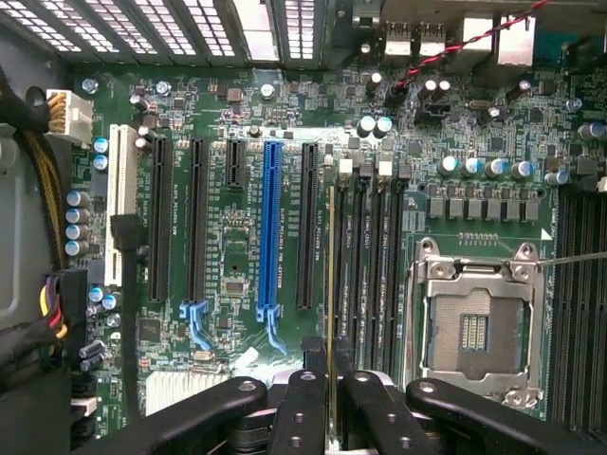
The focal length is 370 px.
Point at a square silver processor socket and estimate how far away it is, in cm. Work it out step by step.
Pixel: (473, 327)
Edges: (422, 322), (541, 323)
Size in the image = sqrt((541 - 422)^2 + (323 - 322)^2) = 119 px
Real size ≈ 6.7 cm
Depth = focal length * real size / size in the image = 370 * 6.7 / 119 = 20.8 cm
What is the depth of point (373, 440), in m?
0.078
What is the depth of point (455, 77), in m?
0.207
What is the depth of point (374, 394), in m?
0.097
